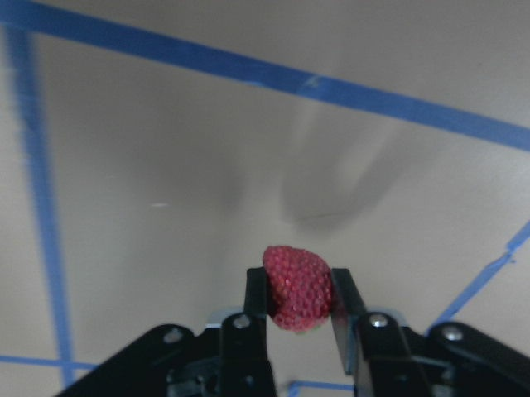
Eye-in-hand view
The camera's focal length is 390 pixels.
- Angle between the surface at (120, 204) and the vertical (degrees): 90°
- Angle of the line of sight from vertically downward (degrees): 41°
